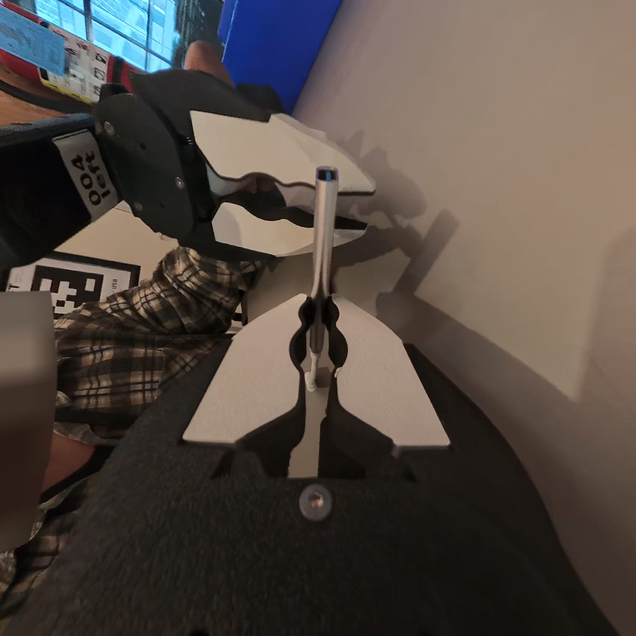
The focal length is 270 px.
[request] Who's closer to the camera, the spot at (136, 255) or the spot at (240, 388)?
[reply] spot at (240, 388)
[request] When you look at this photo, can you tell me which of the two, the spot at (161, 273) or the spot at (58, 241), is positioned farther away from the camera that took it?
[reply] spot at (161, 273)
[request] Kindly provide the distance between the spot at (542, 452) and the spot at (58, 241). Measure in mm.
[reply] 226
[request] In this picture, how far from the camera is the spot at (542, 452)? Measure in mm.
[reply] 103
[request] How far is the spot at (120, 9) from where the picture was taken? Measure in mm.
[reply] 3231
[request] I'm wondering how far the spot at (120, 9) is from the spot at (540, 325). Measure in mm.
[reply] 5469
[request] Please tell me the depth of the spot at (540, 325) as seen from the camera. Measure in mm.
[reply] 109
